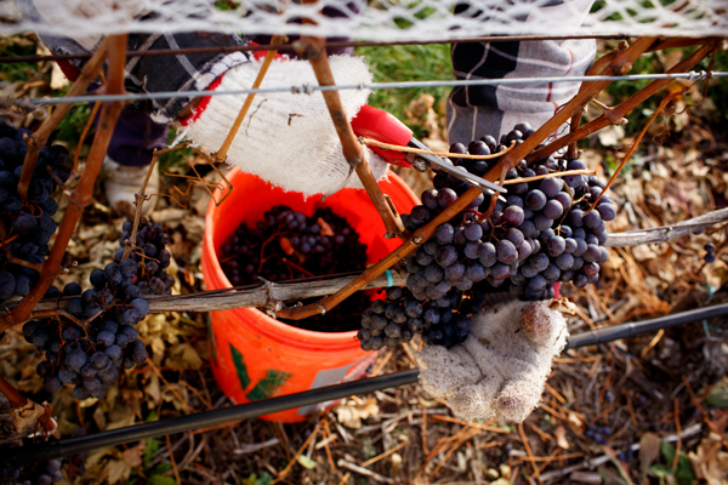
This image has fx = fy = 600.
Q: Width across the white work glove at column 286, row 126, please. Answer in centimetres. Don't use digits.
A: Thirteen centimetres
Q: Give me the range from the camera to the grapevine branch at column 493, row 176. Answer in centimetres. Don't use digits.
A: Fifty-five centimetres
